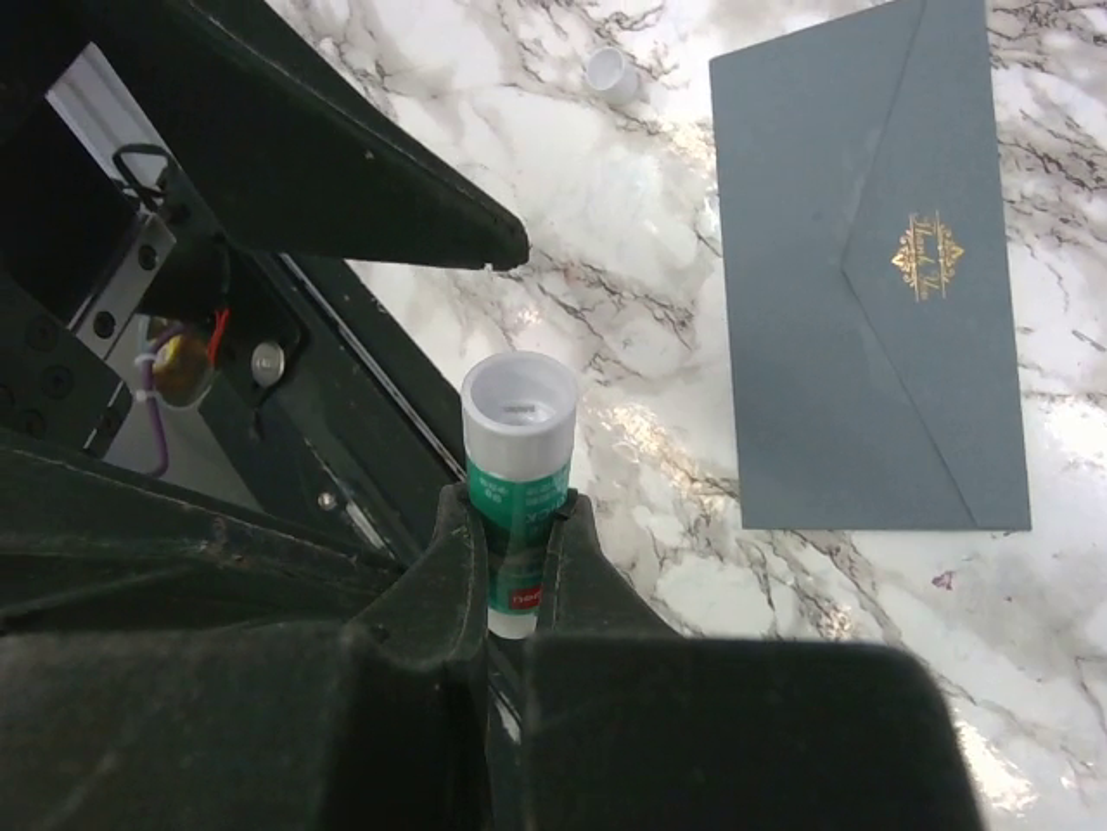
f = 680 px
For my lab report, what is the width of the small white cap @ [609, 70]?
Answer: ~0.022 meters
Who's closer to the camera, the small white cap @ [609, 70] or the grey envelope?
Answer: the grey envelope
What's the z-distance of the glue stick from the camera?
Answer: ~0.114 meters
